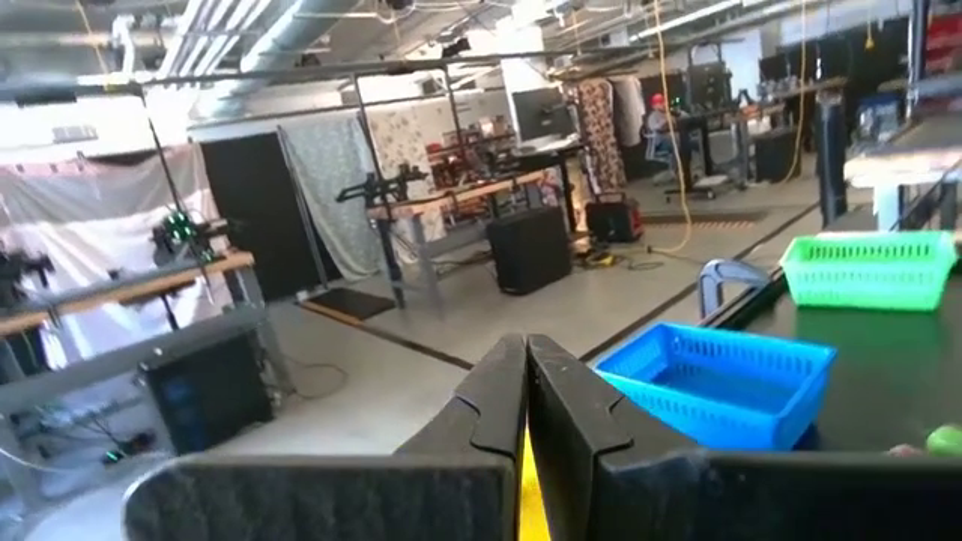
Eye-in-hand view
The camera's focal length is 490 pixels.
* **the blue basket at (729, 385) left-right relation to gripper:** Right.
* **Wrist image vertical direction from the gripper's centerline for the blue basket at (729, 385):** Down.
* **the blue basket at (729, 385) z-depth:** 433 millimeters.
